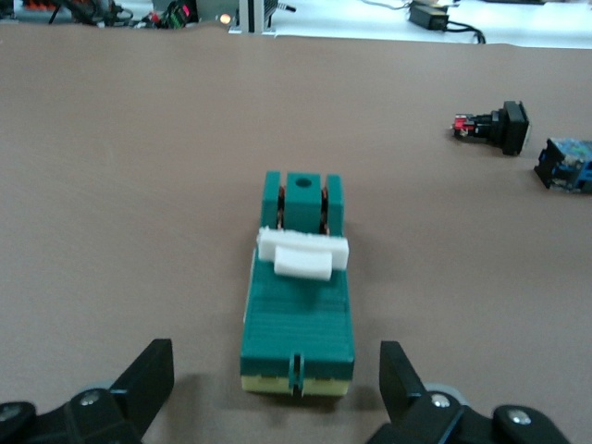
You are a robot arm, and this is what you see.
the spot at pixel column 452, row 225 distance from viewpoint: 24.4 centimeters
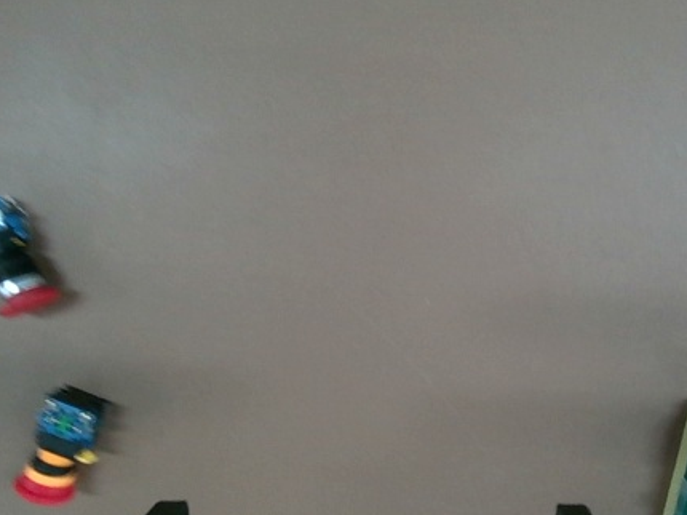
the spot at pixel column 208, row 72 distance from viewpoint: 44.0 centimeters
